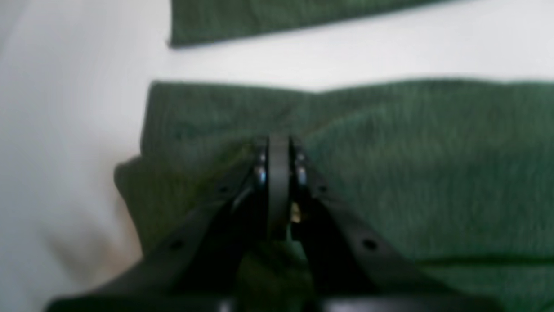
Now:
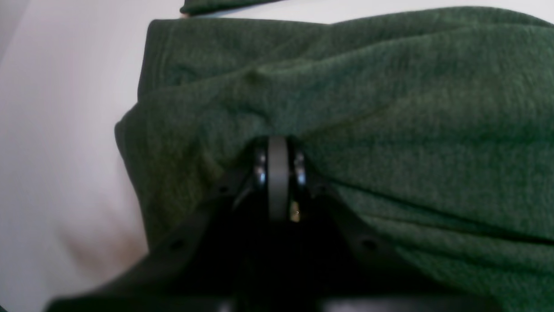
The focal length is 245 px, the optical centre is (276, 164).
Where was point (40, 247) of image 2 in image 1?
[45, 262]
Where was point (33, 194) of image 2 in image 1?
[38, 213]
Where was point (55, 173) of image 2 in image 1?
[61, 192]
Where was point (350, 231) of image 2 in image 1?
on the gripper
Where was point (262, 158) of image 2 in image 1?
on the gripper
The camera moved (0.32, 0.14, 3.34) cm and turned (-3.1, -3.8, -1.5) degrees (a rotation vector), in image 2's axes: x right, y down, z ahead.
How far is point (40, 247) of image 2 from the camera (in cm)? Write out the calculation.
Same point in image 1: (45, 262)
Lens distortion: small
Without the rotation = (45, 262) rotated by (3.1, 3.8, 1.5) degrees = (76, 237)
Shift in x = 76 - 40 = 36 px
Pixels from centre = 76 - 276 = -200 px
Depth = (focal length * move right - pixels from centre * move ahead) / shift = (245 * 0.32 - (-200) * 3.34) / 36 = (78.4 - (-668)) / 36 = 746.4 / 36 = 20.7 cm
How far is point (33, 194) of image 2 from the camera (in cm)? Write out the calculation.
Same point in image 1: (38, 213)
Lens distortion: small
Without the rotation = (38, 213) rotated by (3.1, 3.8, 1.5) degrees = (69, 191)
Shift in x = 69 - 33 = 36 px
Pixels from centre = 69 - 276 = -207 px
Depth = (focal length * move right - pixels from centre * move ahead) / shift = (245 * 0.32 - (-207) * 3.34) / 36 = (78.4 - (-691.38)) / 36 = 769.78 / 36 = 21.4 cm
